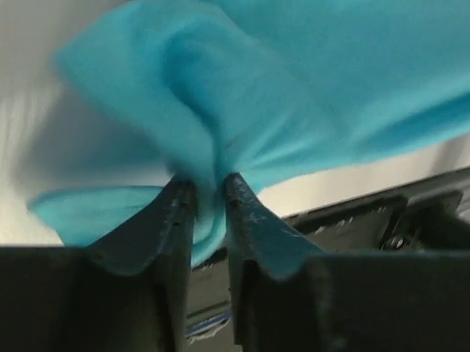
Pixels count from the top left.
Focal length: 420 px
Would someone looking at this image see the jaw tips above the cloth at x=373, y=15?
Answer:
No.
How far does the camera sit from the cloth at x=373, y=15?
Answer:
Approx. 0.220 meters.
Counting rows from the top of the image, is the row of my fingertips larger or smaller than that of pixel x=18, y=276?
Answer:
Smaller.
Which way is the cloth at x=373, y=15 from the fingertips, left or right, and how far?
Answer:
0.086 meters right.
